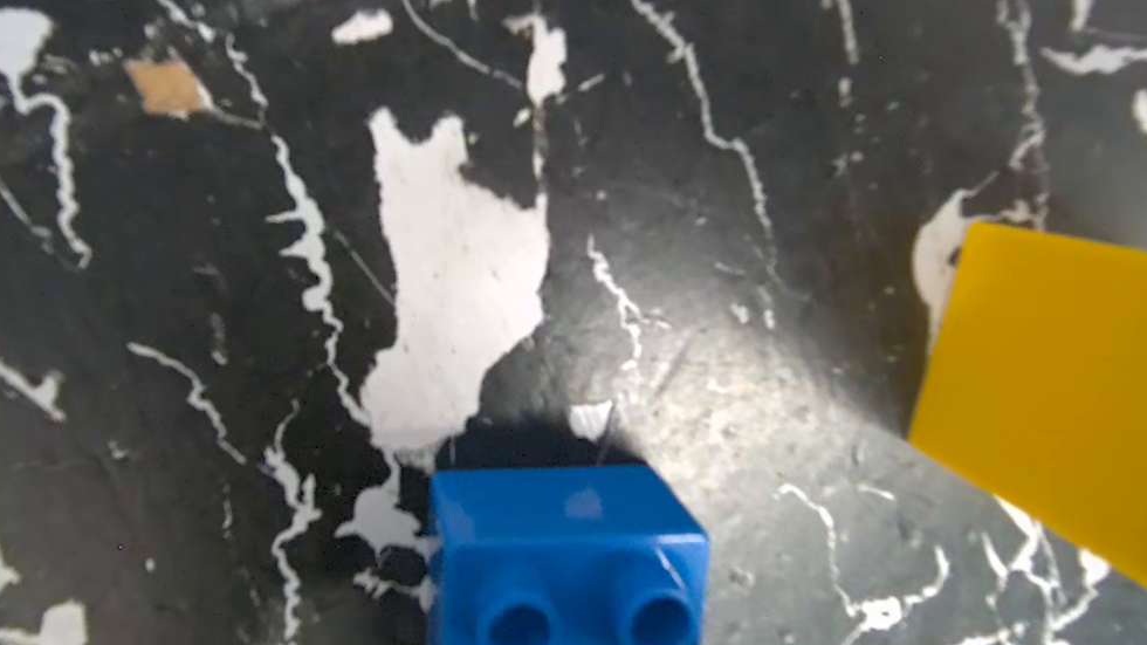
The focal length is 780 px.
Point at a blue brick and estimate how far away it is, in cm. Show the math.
Location: (570, 563)
Edge pixels: (430, 638), (699, 638)
Size in pixels = 699 - 430 = 269 px
Actual size: about 3.0 cm
Depth = focal length * actual size / size in pixels = 780 * 3.0 / 269 = 8.7 cm
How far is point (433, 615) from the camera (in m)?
0.103
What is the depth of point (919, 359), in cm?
11.3
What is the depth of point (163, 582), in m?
0.101
